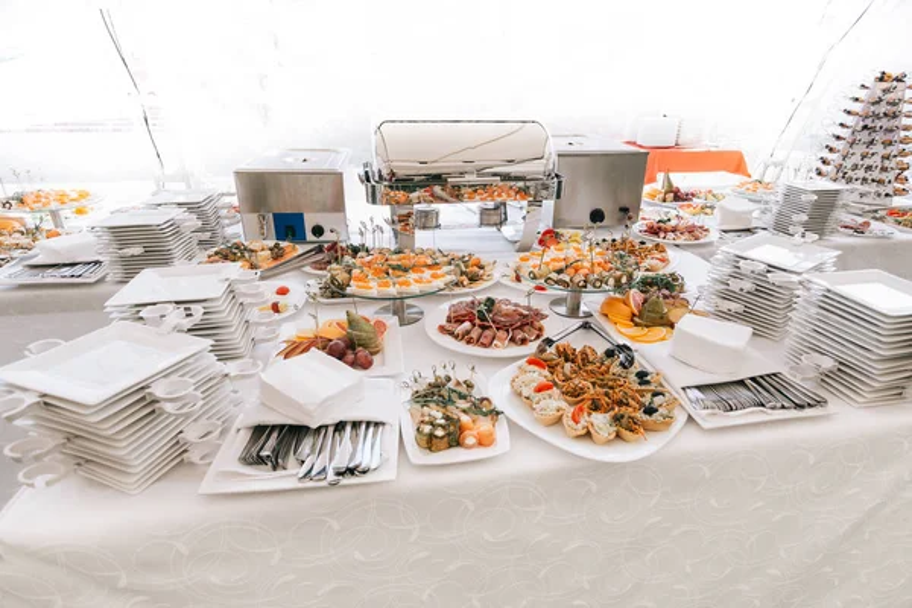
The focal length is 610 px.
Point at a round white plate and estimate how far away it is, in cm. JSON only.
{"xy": [584, 441], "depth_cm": 111.3}
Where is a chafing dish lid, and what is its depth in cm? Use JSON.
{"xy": [462, 148], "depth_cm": 178.0}
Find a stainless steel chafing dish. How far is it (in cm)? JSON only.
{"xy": [464, 171], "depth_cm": 176.9}
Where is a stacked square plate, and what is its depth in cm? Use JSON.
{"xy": [198, 295], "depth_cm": 121.6}
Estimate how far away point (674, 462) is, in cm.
112.0
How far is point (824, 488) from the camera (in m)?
1.209
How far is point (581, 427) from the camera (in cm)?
111.4
